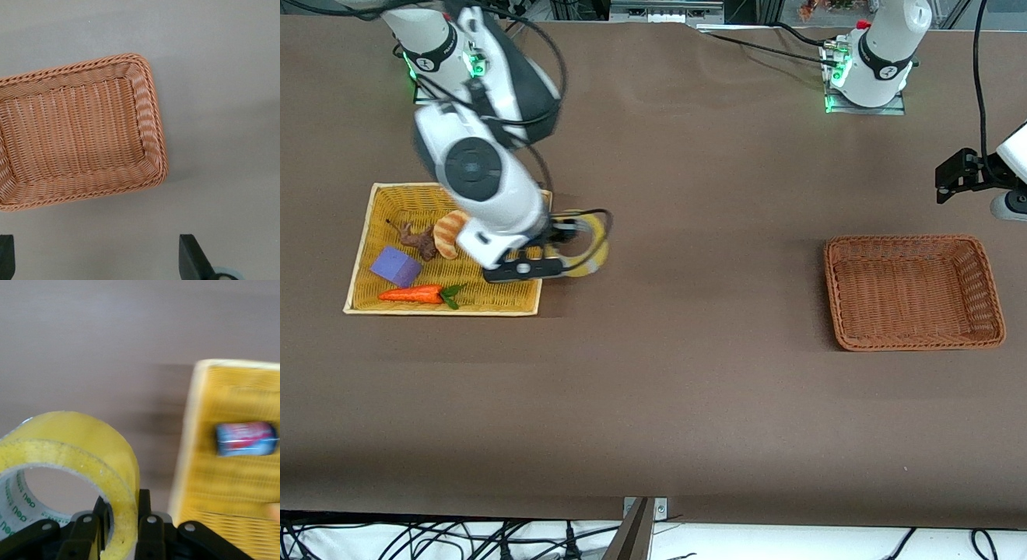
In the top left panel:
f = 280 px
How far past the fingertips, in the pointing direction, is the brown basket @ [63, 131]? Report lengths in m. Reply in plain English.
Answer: The along-axis distance from the fingertips to the brown basket @ [63, 131] works out to 0.403 metres.
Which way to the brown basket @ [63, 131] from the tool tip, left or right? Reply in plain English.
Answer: Compared with the jaws, the brown basket @ [63, 131] is off to the left.
